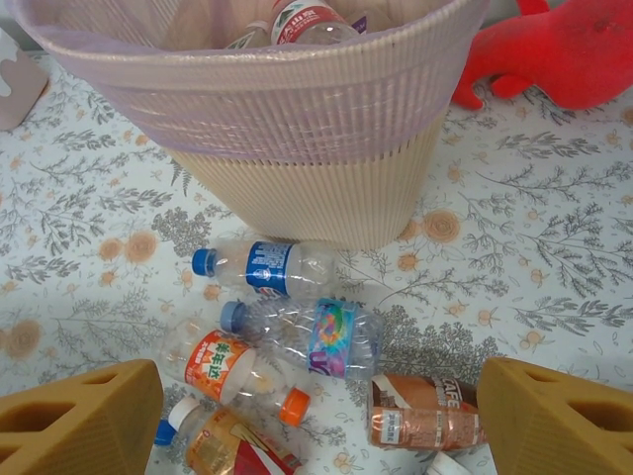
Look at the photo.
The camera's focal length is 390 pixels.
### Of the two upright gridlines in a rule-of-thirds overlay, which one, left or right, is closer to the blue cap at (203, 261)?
left

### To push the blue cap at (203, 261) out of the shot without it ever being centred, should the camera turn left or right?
right

